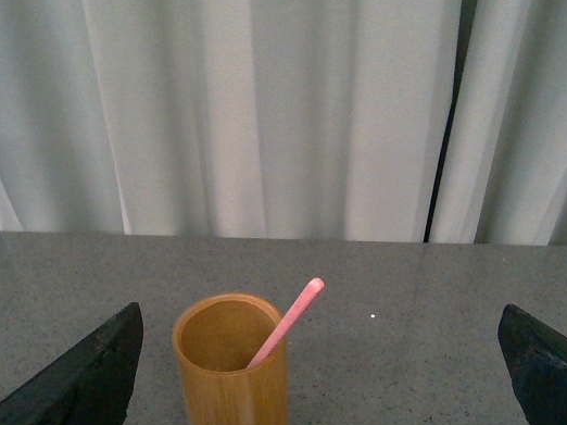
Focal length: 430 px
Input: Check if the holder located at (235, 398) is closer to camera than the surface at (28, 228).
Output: Yep.
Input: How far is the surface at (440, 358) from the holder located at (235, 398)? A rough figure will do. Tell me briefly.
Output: Estimated: 26 cm.
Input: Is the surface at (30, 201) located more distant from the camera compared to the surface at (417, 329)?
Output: Yep.
